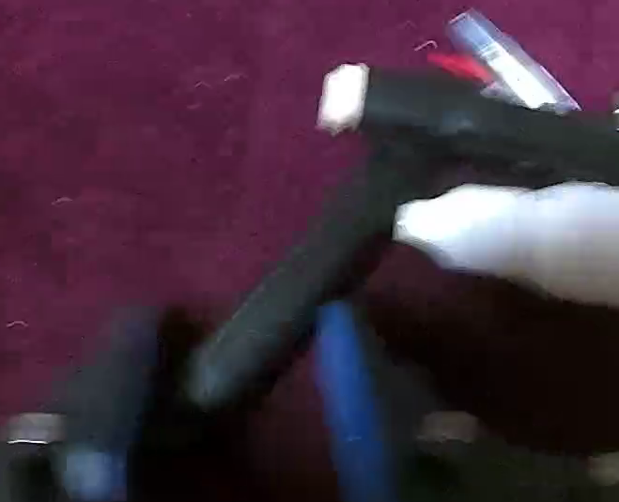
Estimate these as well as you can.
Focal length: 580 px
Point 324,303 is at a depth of 11.8 centimeters.
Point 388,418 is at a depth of 8.5 centimeters.
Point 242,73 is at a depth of 15.4 centimeters.
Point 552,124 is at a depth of 11.7 centimeters.
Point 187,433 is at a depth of 11.6 centimeters.
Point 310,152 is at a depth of 14.6 centimeters.
